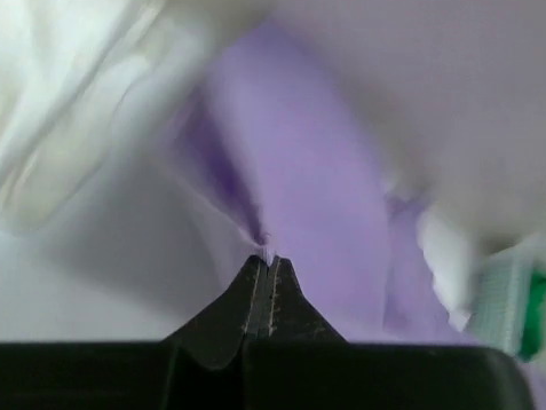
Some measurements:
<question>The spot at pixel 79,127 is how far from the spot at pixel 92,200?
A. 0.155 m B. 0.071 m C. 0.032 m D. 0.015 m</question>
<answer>B</answer>
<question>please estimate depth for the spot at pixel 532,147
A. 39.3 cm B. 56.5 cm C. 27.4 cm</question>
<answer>B</answer>
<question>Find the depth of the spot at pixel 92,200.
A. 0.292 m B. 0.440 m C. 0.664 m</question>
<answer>B</answer>
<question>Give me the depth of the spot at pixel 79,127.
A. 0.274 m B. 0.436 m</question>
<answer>B</answer>
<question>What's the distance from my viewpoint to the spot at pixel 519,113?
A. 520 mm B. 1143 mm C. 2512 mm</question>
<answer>A</answer>
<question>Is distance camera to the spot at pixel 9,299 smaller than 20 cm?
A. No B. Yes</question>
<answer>A</answer>
